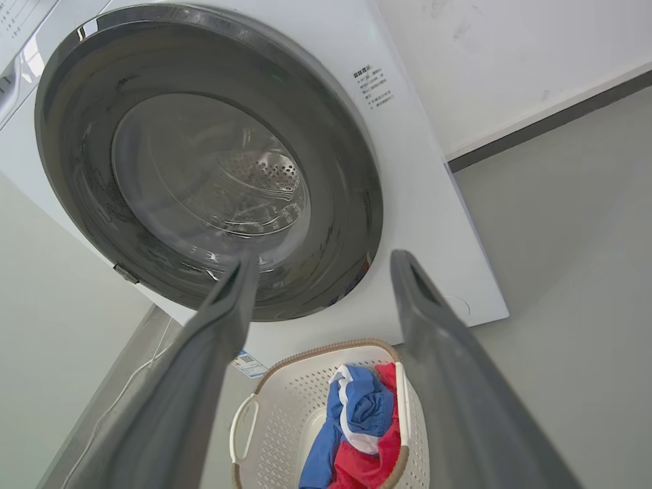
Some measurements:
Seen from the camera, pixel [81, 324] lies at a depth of 46.6 inches.
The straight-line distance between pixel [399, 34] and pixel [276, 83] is 26.3 inches.
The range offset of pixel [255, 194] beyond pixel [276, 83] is 7.7 inches.
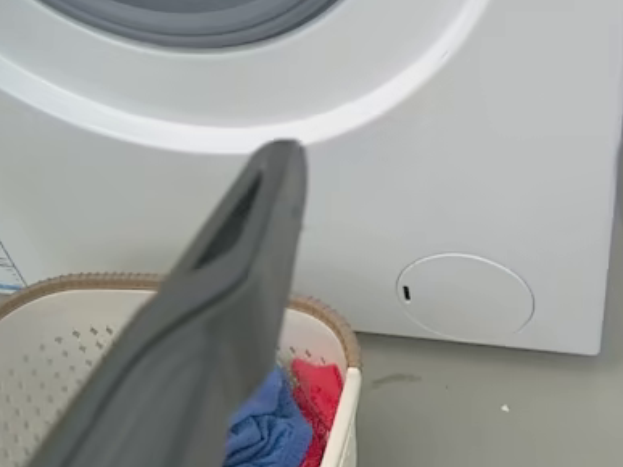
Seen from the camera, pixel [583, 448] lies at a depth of 25.5 inches.
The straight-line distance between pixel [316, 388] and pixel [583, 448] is 9.0 inches.
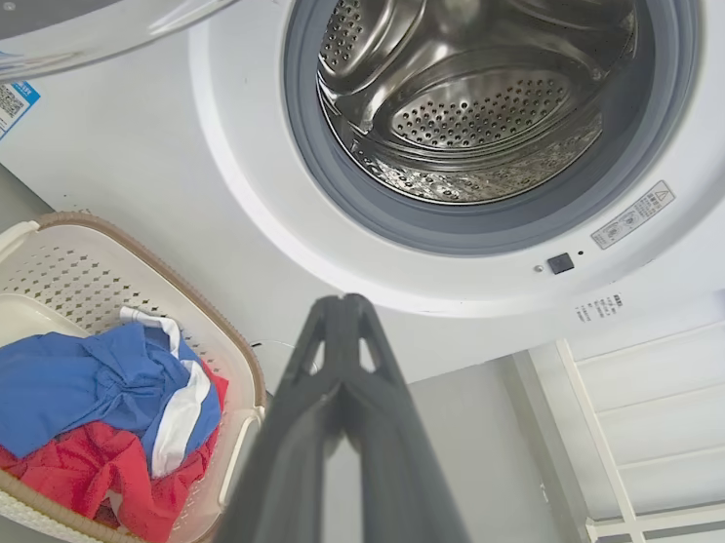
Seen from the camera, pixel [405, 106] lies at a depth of 32.4 inches.
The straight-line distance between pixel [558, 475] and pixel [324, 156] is 72.7 inches.
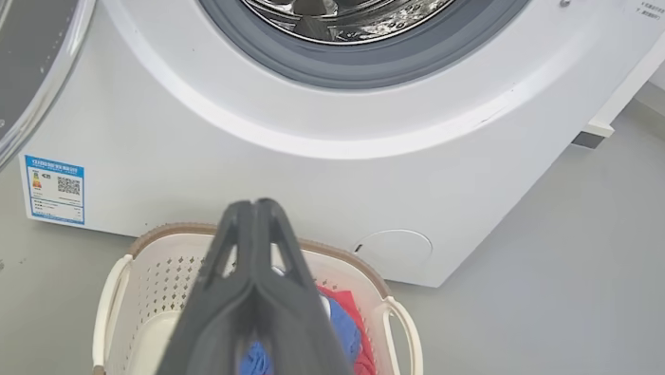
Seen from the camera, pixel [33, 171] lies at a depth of 20.3 inches.
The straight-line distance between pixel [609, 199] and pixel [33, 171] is 48.5 inches.
